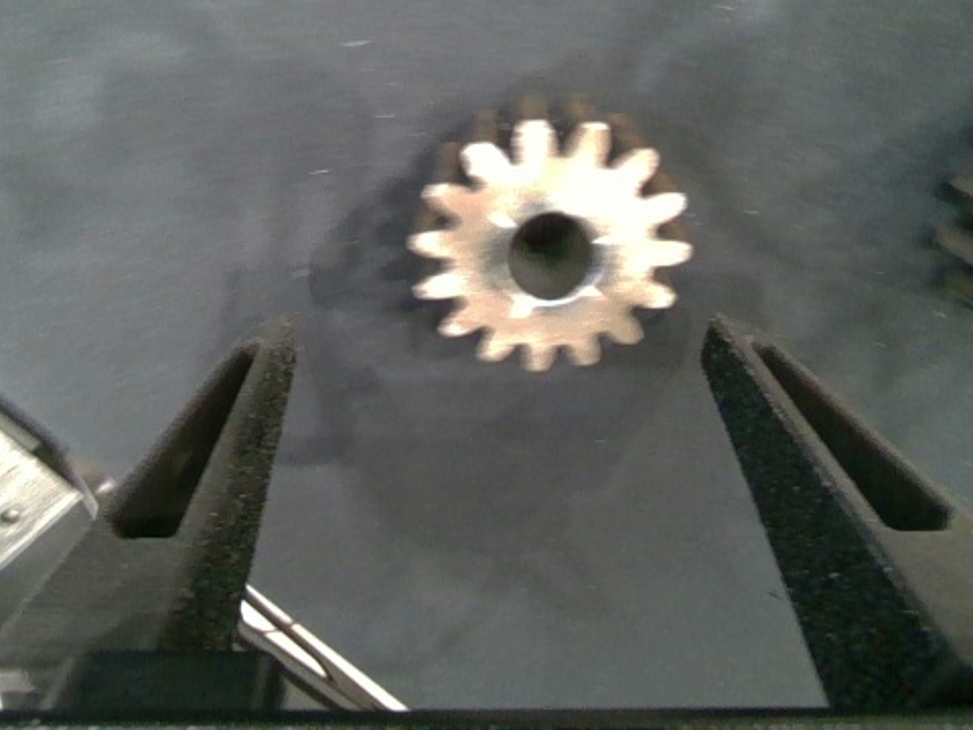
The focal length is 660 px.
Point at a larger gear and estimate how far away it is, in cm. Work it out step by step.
Position in the image: (536, 264)
Endpoints: (421, 254), (657, 233)
Size in pixels = sqrt((657 - 421)^2 + (254 - 233)^2) = 237 px
Real size ≈ 3.6 cm
Distance from the camera = focal length * real size / size in pixels = 660 * 3.6 / 237 = 10.0 cm
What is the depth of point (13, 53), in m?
0.11
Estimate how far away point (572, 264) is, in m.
0.11
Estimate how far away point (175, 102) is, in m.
0.12
